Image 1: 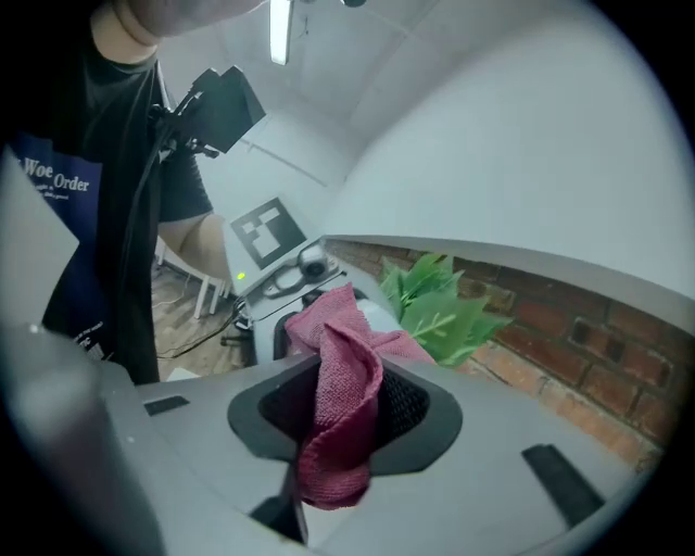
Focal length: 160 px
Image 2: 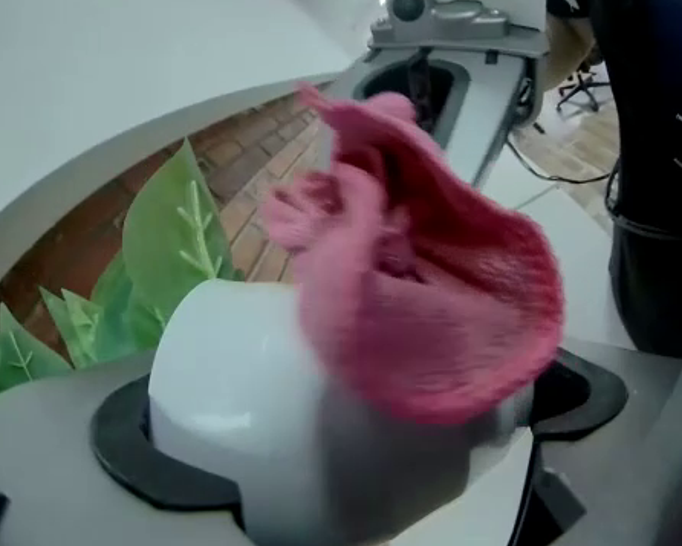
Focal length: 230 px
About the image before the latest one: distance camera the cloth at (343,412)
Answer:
Roughly 8.0 cm.
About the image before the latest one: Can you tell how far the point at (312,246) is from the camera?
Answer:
It's roughly 15.2 cm from the lens.
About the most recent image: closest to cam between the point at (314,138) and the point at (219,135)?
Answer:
The point at (219,135), I think.
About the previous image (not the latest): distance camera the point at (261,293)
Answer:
That's 15.1 cm.
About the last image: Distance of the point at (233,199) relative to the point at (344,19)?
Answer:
That's roughly 335.2 cm.
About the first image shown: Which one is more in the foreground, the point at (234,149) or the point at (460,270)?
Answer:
Should be the point at (460,270).
